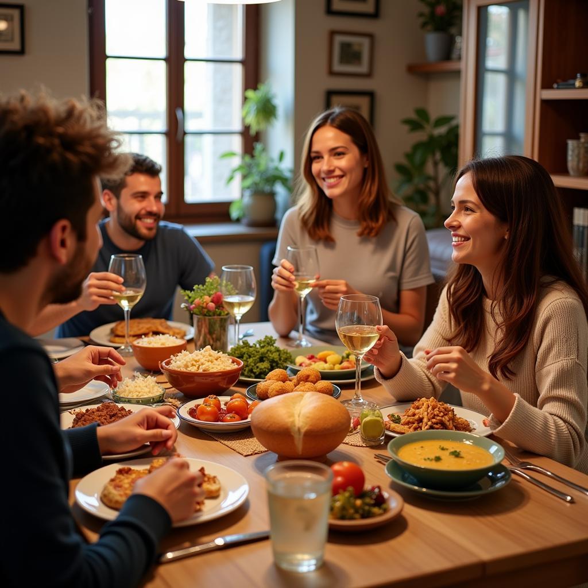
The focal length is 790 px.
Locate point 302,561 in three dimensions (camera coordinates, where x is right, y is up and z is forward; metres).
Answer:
(0.01, -0.37, 1.11)

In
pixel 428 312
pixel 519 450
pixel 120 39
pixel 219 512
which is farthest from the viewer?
pixel 120 39

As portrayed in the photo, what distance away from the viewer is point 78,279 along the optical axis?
3.78ft

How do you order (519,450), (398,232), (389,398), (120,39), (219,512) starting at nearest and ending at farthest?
(219,512) → (519,450) → (389,398) → (398,232) → (120,39)

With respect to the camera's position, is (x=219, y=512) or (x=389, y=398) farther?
(x=389, y=398)

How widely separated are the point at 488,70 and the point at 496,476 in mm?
2783

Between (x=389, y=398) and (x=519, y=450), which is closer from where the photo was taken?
(x=519, y=450)

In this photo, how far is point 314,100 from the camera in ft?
15.2

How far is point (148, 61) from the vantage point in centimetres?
455

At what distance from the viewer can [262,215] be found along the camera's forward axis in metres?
4.74

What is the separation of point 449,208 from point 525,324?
3.15 metres

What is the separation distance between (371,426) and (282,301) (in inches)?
44.3

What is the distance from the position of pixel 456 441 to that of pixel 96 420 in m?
0.71

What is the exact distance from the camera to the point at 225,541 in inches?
46.3

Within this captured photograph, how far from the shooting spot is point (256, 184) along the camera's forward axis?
183 inches

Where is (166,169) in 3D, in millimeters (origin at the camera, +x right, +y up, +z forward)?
(-757, 744, 4727)

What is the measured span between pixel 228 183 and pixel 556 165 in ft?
6.59

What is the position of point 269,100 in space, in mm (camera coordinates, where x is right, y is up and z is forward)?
(-139, 1104, 4535)

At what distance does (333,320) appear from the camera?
114 inches

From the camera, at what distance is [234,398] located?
172 cm

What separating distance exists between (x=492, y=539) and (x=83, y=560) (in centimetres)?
61

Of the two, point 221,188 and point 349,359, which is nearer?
point 349,359

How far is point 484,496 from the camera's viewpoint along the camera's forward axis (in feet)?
4.50
